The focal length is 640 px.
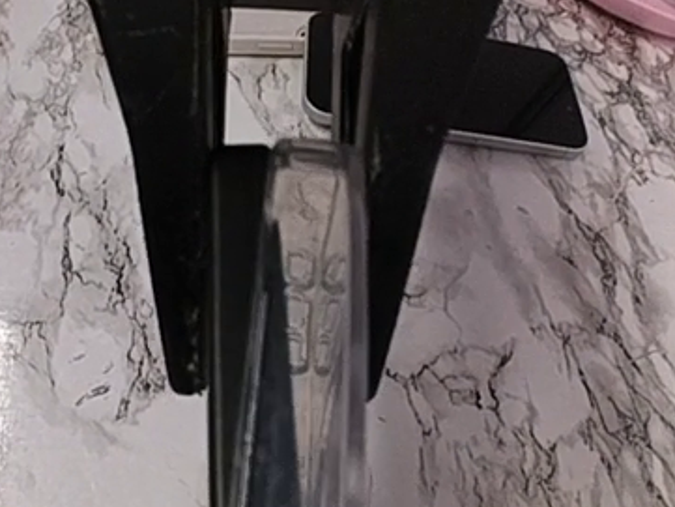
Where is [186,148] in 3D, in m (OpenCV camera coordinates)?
(-0.020, -0.014, 0.082)

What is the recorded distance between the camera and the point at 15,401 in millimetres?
194

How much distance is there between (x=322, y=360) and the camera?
0.071 metres

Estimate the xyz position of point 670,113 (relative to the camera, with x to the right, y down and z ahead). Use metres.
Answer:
(0.209, -0.085, 0.361)

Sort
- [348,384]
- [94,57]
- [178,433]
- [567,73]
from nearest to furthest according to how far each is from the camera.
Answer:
[348,384] → [178,433] → [94,57] → [567,73]

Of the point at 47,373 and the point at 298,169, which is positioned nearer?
the point at 298,169

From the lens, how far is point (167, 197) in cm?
8.6

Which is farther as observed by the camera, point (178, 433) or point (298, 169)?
point (178, 433)

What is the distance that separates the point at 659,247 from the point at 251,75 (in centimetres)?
21.8

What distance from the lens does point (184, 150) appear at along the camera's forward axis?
82mm

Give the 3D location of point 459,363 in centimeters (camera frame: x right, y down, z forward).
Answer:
(4.5, 4.1, 23.4)

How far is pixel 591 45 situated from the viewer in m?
0.389

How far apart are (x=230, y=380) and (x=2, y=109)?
10.29 inches

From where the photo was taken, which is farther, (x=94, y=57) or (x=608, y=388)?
(x=94, y=57)

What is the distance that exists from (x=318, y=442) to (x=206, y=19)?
0.168ft

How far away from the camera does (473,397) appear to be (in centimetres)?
22.6

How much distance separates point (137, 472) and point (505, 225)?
0.598ft

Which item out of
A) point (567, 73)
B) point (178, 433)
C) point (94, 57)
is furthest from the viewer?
point (567, 73)

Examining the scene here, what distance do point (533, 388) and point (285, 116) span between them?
16.4 cm

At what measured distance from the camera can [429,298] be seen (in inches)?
9.77

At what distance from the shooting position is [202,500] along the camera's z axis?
0.188 m

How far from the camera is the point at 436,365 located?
0.231 meters
